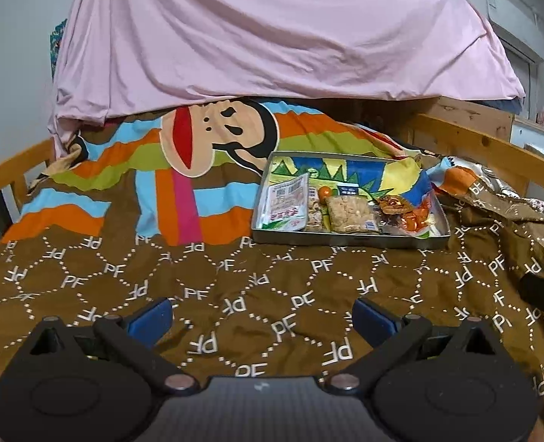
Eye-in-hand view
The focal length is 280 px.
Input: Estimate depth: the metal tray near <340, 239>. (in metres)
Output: 0.46
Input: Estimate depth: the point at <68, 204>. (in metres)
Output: 0.42
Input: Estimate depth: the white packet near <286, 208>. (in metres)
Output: 0.51
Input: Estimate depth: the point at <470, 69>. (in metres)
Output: 0.61
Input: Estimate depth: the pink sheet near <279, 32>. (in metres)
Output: 0.66
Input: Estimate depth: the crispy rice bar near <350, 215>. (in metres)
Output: 0.47
